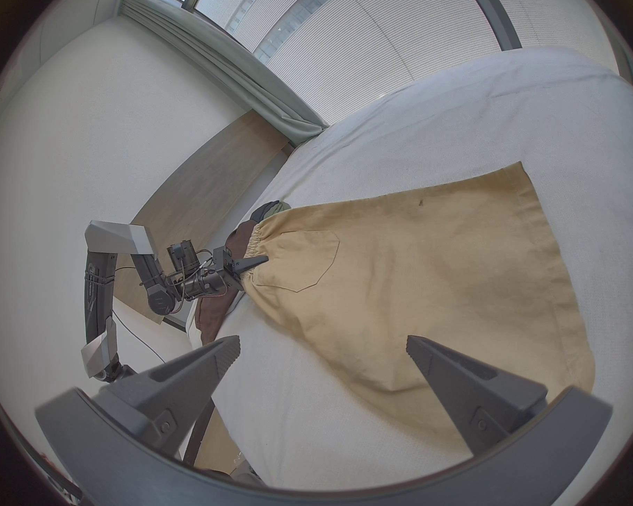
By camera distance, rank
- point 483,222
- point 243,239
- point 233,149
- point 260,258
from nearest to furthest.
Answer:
point 483,222, point 260,258, point 243,239, point 233,149

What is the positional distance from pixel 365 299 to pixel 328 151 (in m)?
0.67

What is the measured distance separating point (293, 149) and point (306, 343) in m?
1.46

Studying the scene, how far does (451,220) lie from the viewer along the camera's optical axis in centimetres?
17.5

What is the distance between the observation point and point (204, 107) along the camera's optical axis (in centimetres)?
90.1

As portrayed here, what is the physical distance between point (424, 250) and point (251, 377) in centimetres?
32.2

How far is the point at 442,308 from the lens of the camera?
0.471 ft

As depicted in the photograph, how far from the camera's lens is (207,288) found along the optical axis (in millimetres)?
340

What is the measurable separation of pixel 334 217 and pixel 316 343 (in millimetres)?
196

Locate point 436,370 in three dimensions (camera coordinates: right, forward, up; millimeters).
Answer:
(52, 62, -52)

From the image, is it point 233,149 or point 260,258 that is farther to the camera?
point 233,149

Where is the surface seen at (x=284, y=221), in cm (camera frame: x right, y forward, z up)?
(-6.3, 35.5, 6.2)

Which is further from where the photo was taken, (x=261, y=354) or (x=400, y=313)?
(x=261, y=354)

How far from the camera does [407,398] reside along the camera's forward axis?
0.371 feet

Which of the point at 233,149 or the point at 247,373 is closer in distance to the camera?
the point at 247,373

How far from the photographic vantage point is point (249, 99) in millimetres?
955

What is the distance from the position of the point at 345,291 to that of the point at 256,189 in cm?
110.0

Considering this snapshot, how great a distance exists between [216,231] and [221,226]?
0.144ft

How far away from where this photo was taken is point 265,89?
91.5 centimetres

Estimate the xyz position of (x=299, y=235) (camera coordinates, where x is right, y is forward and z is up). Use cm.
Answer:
(-3.2, 33.6, 3.2)

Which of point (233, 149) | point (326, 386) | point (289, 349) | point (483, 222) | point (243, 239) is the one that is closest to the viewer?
point (483, 222)

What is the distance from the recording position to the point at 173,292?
12.83 inches

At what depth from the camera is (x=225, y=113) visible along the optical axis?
999 millimetres
